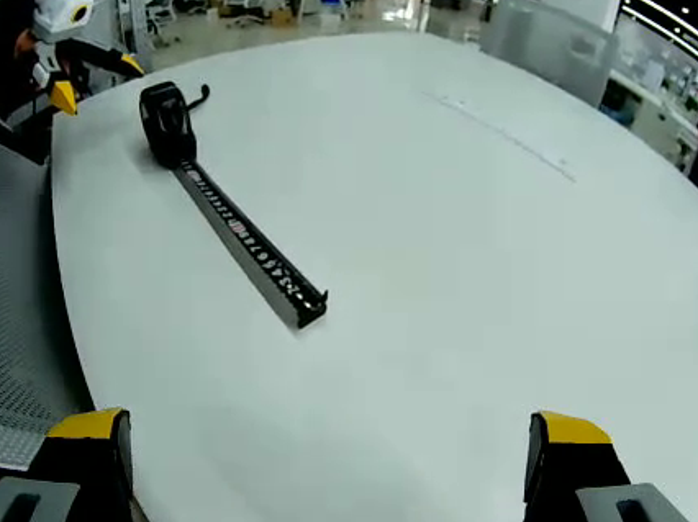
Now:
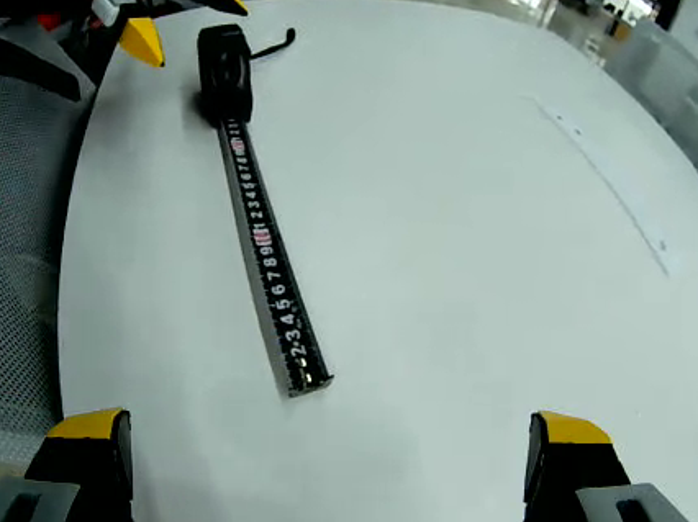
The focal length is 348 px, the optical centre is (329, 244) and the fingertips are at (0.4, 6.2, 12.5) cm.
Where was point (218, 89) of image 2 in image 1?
[168, 134]
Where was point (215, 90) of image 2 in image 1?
[165, 136]
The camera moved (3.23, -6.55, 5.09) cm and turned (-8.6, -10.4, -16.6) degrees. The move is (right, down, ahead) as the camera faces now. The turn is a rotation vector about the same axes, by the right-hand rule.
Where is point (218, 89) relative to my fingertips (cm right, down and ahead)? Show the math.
Match in image 1: (168, 134)
Lens distortion: too large to triangulate
Estimated depth ≈ 27.2 cm
Right of the camera ≈ -9.7 cm
Down from the camera ≈ -13.7 cm
Offset = (right, down, depth) - fingertips = (-9.7, -13.7, 27.2) - (0.4, 6.2, 12.5) = (-10.1, -19.9, 14.7) cm
If I closed now, would that point be between the fingertips? no
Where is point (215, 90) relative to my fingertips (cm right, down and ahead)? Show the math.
Match in image 1: (165, 136)
Lens distortion: too large to triangulate
Estimated depth ≈ 27.3 cm
Right of the camera ≈ -10.0 cm
Down from the camera ≈ -13.6 cm
Offset = (right, down, depth) - fingertips = (-10.0, -13.6, 27.3) - (0.4, 6.2, 12.5) = (-10.4, -19.8, 14.8) cm
If I closed now, would that point be between the fingertips? no
